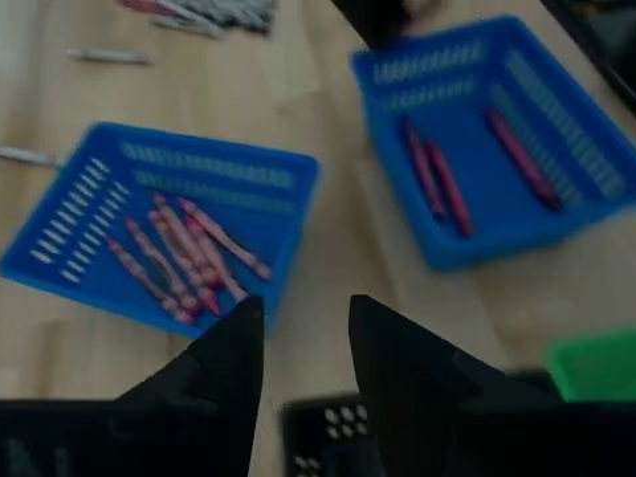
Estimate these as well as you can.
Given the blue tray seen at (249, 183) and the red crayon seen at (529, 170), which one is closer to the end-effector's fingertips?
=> blue tray
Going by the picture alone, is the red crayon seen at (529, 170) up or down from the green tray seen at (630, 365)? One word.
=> up
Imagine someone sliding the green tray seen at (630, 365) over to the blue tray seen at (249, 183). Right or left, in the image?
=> left
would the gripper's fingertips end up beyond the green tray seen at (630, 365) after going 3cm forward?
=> nope
